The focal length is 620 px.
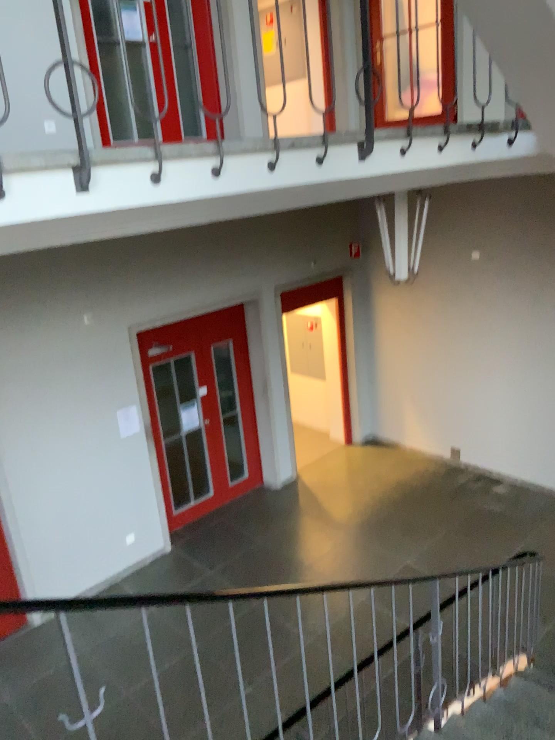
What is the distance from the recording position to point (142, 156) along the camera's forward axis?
2271 mm

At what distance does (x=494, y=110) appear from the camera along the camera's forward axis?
138 inches

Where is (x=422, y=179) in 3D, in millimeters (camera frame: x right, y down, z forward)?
(798, -1000, 3389)

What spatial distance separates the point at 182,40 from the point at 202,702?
2636 mm

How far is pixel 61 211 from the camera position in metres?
2.12

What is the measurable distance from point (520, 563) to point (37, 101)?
12.5 ft

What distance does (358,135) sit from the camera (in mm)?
2947

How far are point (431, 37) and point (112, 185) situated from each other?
1.88 m

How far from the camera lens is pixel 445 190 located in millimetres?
4598

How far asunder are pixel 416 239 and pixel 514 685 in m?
3.15

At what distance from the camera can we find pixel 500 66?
2.51 metres

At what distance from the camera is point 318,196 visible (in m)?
2.94

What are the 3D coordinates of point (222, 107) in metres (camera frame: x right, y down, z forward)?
(-0.21, -0.99, 2.41)

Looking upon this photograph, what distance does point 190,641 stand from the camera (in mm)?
2035

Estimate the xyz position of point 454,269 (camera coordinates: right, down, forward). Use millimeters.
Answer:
(1402, -734, 4887)

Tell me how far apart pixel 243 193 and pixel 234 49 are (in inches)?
21.1

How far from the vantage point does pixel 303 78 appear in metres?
2.62
